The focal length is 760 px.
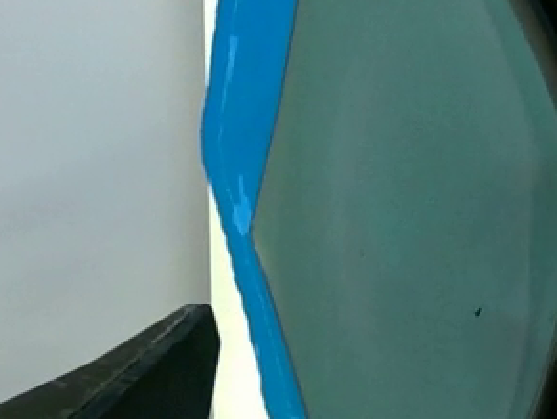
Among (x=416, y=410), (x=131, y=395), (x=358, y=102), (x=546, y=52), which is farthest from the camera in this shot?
(x=358, y=102)

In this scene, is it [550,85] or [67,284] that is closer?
[550,85]

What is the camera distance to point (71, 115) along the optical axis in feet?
1.945

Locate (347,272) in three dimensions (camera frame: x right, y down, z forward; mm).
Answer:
(22, 20, 234)

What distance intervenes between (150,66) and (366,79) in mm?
422

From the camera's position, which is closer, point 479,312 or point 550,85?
point 550,85

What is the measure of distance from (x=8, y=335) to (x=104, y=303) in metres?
0.070

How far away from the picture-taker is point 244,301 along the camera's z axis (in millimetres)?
444

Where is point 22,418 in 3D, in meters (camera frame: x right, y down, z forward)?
(-0.030, 0.025, 0.094)

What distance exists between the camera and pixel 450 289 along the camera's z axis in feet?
0.552

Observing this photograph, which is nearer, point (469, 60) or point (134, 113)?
point (469, 60)

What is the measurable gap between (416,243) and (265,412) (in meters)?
0.253

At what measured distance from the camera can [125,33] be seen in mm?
602

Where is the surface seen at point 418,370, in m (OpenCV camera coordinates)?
(0.035, 0.040, 0.185)

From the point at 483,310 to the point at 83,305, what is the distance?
48.7cm

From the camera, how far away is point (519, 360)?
139mm

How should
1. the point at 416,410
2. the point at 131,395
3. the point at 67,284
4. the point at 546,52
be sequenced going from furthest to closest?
1. the point at 67,284
2. the point at 416,410
3. the point at 546,52
4. the point at 131,395

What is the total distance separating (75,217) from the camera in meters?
0.595

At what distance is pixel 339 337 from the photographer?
9.46 inches

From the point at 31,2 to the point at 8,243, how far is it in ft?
0.585

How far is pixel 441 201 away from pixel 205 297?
1.529ft

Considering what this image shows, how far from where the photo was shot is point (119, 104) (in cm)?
60.2

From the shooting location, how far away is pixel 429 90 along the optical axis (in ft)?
0.573
